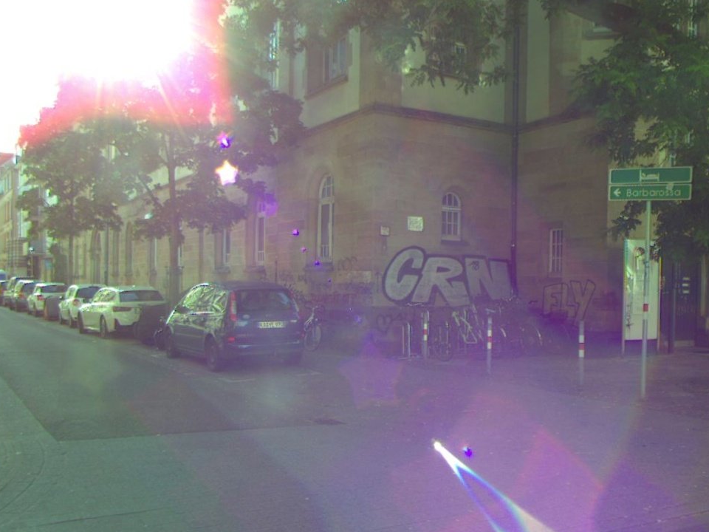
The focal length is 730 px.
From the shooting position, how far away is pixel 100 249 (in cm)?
3822

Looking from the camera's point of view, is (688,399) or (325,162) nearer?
(688,399)

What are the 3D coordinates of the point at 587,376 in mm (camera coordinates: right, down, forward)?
(3643, 1658, 11406)

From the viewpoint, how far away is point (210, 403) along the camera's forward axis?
9.00 meters

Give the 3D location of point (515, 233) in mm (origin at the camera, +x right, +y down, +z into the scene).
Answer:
(3871, -753, 17604)

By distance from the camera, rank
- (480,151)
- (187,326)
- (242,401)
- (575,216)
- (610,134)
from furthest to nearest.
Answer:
1. (480,151)
2. (575,216)
3. (187,326)
4. (610,134)
5. (242,401)

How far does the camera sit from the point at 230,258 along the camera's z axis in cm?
2284

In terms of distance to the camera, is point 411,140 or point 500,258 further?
point 500,258

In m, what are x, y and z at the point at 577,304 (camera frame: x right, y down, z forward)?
(4.85, 0.80, 15.93)

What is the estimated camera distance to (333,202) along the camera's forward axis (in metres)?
17.0

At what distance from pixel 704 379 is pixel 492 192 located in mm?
7844

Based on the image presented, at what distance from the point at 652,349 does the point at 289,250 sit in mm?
8922

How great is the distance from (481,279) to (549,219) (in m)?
2.06

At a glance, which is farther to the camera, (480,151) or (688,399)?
(480,151)

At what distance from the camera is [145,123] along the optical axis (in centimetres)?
1760

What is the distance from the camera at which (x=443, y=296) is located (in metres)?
16.8

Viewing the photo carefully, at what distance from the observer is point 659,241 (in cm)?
1115

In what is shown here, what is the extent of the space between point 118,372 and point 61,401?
8.97 ft

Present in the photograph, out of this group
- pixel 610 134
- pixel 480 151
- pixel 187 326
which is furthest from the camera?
pixel 480 151

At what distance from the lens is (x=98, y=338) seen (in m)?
17.0

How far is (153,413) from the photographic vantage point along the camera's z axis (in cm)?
818

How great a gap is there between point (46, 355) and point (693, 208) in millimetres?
11107

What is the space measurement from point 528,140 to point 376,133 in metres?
3.94
